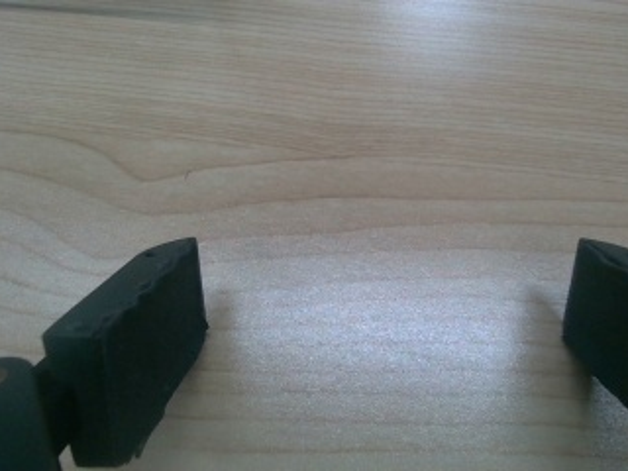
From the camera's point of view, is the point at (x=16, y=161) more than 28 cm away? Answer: No.
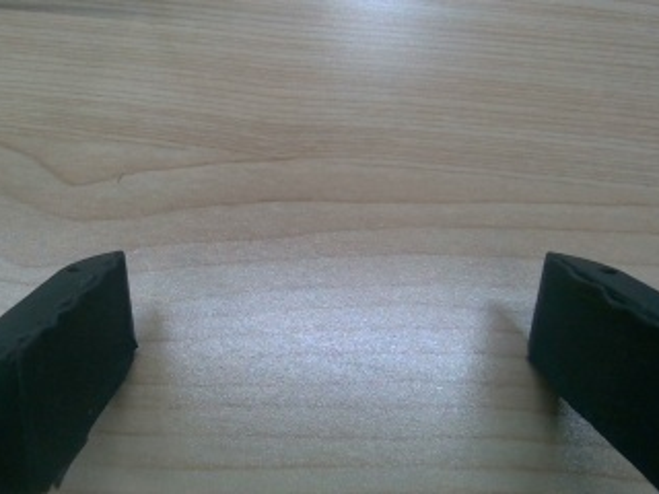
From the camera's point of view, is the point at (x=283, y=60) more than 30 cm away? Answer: No.
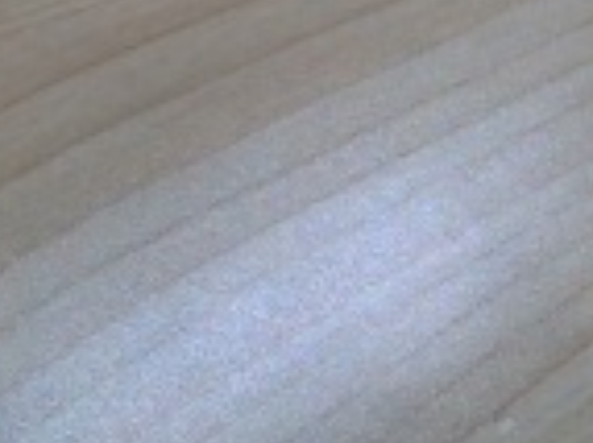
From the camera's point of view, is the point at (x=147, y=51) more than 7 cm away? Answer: Yes.
